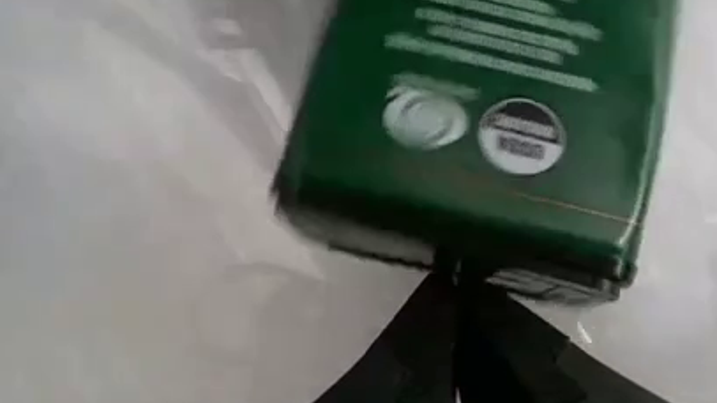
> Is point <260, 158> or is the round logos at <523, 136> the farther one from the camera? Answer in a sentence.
Measured from the camera, the farther of point <260, 158> and the round logos at <523, 136> is point <260, 158>.
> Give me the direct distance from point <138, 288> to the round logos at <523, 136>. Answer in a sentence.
From point <138, 288> to the round logos at <523, 136> it is 101 millimeters.
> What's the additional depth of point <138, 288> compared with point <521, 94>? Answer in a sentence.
The front-to-back separation from point <521, 94> back to point <138, 288> is 49 millimeters.
